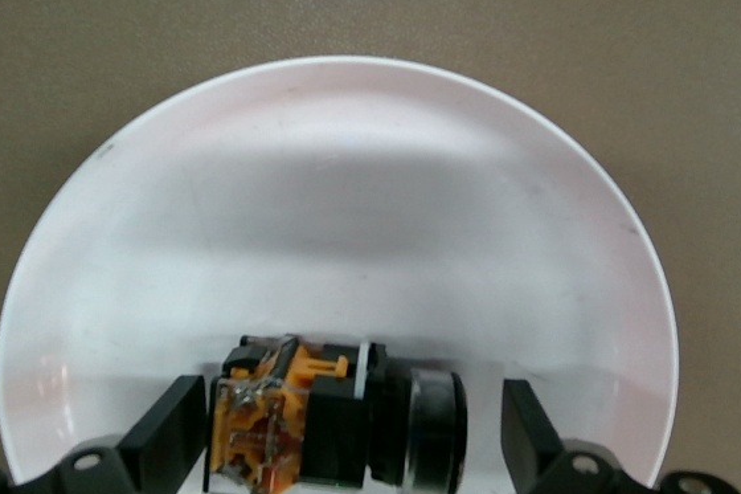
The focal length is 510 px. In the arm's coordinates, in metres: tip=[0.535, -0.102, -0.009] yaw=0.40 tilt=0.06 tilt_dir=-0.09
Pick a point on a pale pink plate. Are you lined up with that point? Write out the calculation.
Pale pink plate: at (336, 192)
Where the gripper would land: (358, 392)
Error right in the picture ≈ -0.005 m
Error up in the picture ≈ 0.066 m
Picture right, in the arm's axes = (cos(yaw), sin(yaw)) = (cos(0.40), sin(0.40)) = (0.921, 0.389)
Picture up, in the arm's axes = (-sin(yaw), cos(yaw)) = (-0.389, 0.921)
Move = error right · picture right + error up · picture up = -0.005 · (0.921, 0.389) + 0.066 · (-0.389, 0.921) = (-0.030, 0.059) m
Goal = tip + move = (0.535, -0.102) + (-0.030, 0.059) = (0.505, -0.043) m
Distance to move = √((-0.030)² + 0.059²) = 0.066 m
Lined up (within 0.02 m)? 0.066 ≥ 0.02, so no
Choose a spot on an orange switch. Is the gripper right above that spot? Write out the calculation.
Orange switch: at (297, 429)
Where the gripper would land: (358, 392)
Error right in the picture ≈ -0.016 m
Error up in the picture ≈ 0.007 m (measured in the arm's xy plane; from this camera angle, the point appears below the landing spot)
Picture right, in the arm's axes = (cos(yaw), sin(yaw)) = (cos(0.40), sin(0.40)) = (0.921, 0.389)
Picture up, in the arm's axes = (-sin(yaw), cos(yaw)) = (-0.389, 0.921)
Move = error right · picture right + error up · picture up = -0.016 · (0.921, 0.389) + 0.007 · (-0.389, 0.921) = (-0.017, 0.000) m
Goal = tip + move = (0.535, -0.102) + (-0.017, 0.000) = (0.518, -0.102) m
Distance to move = √((-0.017)² + 0.000²) = 0.017 m
Lined up (within 0.02 m)? 0.017 < 0.02, so yes
